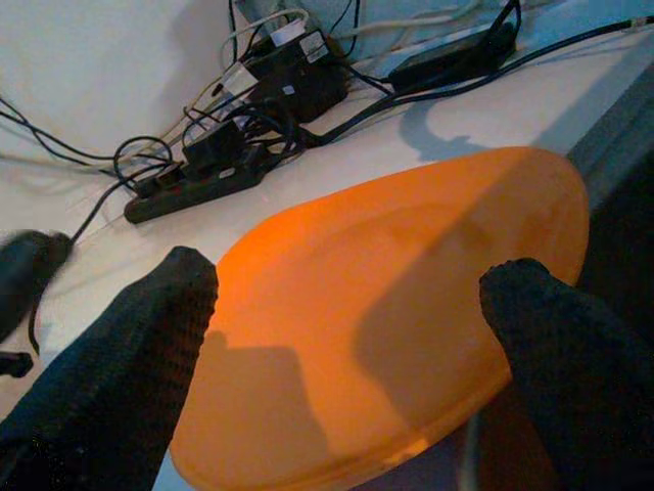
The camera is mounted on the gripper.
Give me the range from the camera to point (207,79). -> 71.3 cm
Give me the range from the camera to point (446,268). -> 18.4 cm
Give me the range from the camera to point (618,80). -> 28.8 cm
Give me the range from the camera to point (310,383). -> 16.5 cm
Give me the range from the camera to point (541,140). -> 27.3 cm
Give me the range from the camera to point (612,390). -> 6.2 cm
